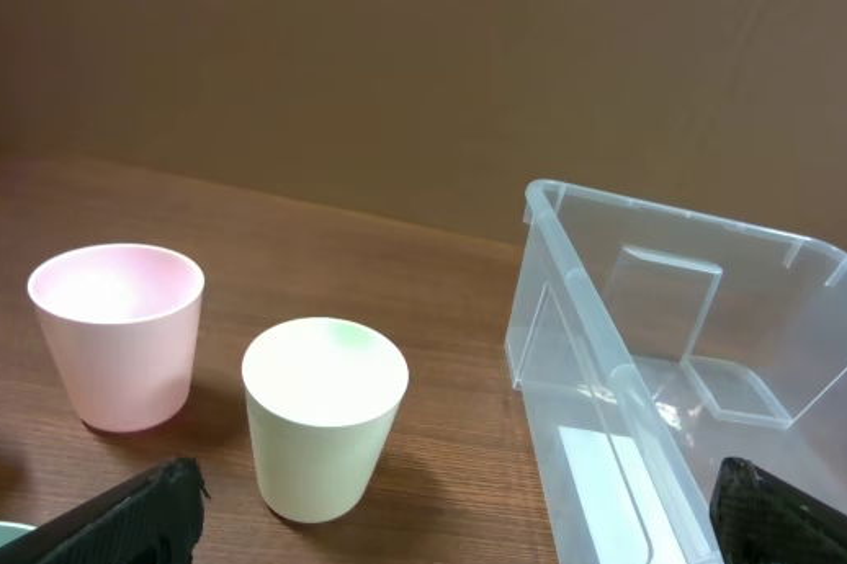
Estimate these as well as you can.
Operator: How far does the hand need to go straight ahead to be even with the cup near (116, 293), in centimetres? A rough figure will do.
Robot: 20 cm
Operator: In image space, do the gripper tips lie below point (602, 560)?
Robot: no
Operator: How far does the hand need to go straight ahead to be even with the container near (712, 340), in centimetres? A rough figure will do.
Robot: 34 cm
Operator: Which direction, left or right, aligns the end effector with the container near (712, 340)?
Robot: right
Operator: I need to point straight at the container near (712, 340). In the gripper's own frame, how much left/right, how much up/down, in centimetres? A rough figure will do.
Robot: right 23 cm and down 17 cm
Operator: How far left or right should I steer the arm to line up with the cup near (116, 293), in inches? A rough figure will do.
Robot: left 8 in
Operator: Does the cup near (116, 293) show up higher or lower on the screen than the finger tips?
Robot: higher
